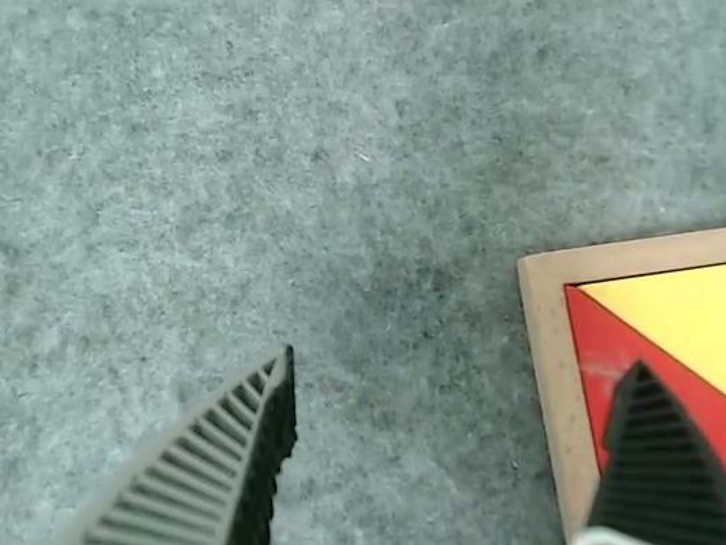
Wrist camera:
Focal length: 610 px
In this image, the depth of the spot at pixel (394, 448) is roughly 17 centimeters.
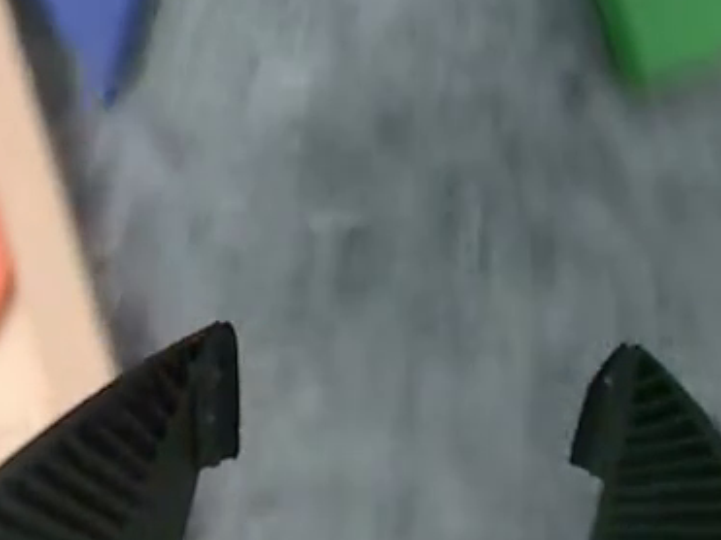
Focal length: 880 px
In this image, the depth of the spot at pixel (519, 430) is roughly 17 centimeters.
